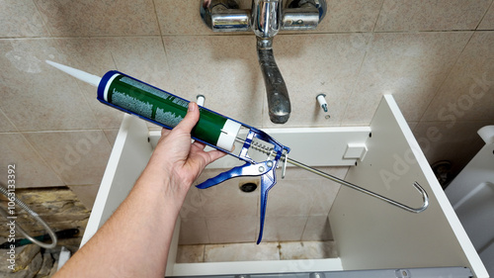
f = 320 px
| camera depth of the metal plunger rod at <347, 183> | 16 inches. |
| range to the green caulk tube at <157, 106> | 16 inches. |
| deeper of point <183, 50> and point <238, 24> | Point <183, 50>. |
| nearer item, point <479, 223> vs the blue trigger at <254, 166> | The blue trigger at <254, 166>. |
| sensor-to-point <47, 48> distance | 18 inches. |
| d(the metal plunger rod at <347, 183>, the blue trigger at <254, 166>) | 5 inches. |
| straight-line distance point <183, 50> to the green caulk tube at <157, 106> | 5 inches. |
